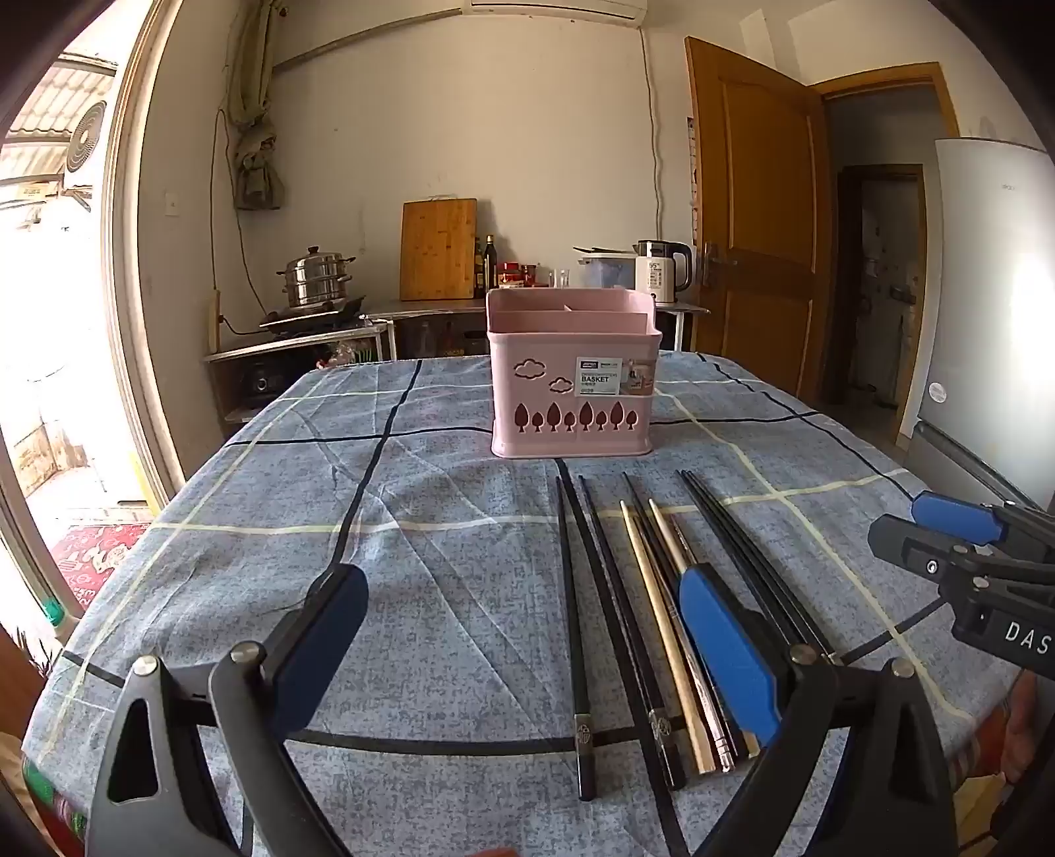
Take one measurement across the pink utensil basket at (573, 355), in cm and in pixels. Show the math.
Physical size ~ 13.5 cm
Edge pixels: (492, 373), (654, 373)
Size in the image = 654 - 492 = 162 px
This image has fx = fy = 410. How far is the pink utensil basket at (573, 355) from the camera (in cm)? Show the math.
Distance = focal length * physical size / size in the image = 410 * 13.5 / 162 = 34.2 cm
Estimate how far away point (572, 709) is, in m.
0.15
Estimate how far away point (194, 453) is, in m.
1.07
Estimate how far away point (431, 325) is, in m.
1.52
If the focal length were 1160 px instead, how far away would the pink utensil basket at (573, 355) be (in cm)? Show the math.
Distance = focal length * physical size / size in the image = 1160 * 13.5 / 162 = 96.7 cm
